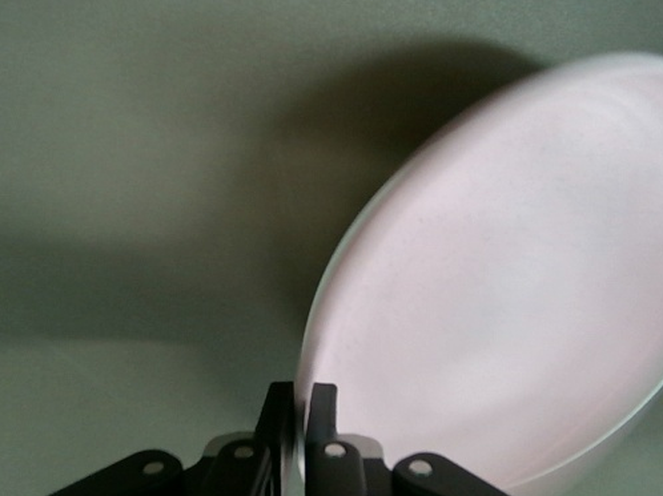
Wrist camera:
Quick check: how far is the pink plate at column 531, row 289 from the spot at pixel column 28, row 92? Use centimetres. Use a full sentence. The vector from the pink plate at column 531, row 289 to the spot at pixel column 28, row 92 has a length of 17.1 centimeters.
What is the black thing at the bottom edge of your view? A robot gripper
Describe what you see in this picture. A black gripper holds the rim of a pale pinkish-white dish, tilted above a plain grey-green surface with dark shadows on it.
Need depth of the spot at pixel column 337, row 345 from the camera. Use centimetres. Use a full sentence. The z-distance from the camera to the spot at pixel column 337, row 345 is 15.7 centimeters.
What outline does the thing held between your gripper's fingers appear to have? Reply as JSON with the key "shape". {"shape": "rounded oval"}
i need the depth for the pink plate at column 531, row 289
Use centimetres. Use a full sentence. The pink plate at column 531, row 289 is at a depth of 17.9 centimeters.
